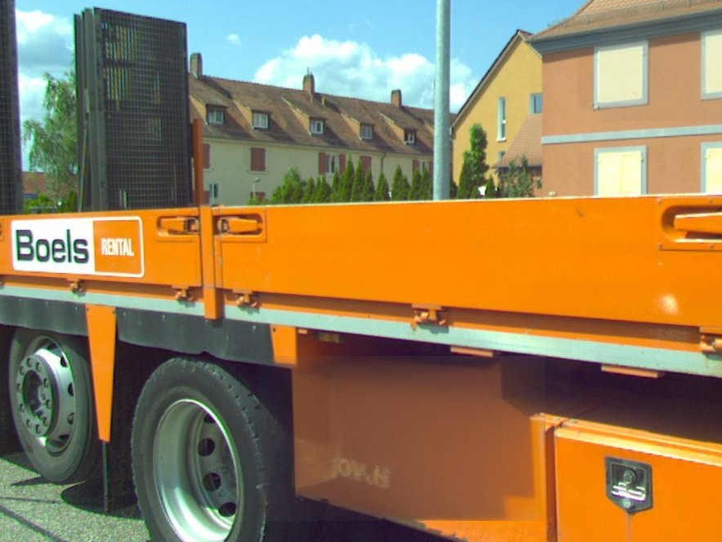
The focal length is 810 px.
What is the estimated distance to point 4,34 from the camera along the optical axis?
20.3 ft

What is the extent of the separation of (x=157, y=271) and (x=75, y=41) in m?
4.32

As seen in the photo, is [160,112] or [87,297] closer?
[87,297]

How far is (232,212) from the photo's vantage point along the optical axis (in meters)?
2.97

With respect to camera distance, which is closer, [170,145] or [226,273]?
[226,273]

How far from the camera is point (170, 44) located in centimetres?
717

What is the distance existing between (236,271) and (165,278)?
0.48 meters

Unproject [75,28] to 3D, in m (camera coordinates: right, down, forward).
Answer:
(-2.40, -1.98, 6.82)

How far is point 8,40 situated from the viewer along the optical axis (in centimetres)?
615

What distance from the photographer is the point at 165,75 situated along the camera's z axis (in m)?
7.15

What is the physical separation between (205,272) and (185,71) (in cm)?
462

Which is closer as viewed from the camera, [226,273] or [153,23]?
[226,273]

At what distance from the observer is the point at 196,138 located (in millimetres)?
7336

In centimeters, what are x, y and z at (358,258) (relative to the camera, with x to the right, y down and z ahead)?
(-1, -4, 255)

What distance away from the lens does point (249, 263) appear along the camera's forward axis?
9.50ft

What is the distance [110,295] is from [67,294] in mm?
435

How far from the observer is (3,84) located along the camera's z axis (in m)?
6.20

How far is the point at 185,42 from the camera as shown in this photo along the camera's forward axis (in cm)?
722

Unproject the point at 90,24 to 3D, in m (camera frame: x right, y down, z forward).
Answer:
(-2.23, -1.98, 6.69)

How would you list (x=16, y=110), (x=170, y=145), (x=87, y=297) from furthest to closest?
(x=170, y=145), (x=16, y=110), (x=87, y=297)

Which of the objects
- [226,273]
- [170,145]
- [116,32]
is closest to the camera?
[226,273]

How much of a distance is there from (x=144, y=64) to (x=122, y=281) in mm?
3981

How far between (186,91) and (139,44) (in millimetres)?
591
